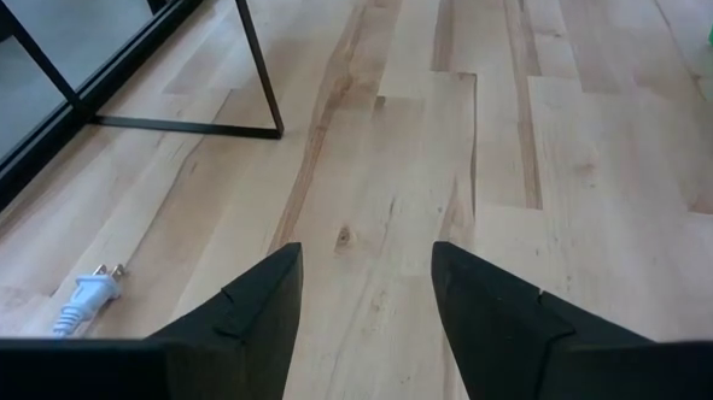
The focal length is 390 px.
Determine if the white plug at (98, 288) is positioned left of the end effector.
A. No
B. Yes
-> B
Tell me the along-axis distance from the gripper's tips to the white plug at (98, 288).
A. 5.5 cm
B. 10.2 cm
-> B
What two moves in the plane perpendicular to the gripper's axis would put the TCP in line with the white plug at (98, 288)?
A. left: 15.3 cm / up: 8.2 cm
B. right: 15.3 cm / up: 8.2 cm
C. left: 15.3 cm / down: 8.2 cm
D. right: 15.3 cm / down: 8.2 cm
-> C
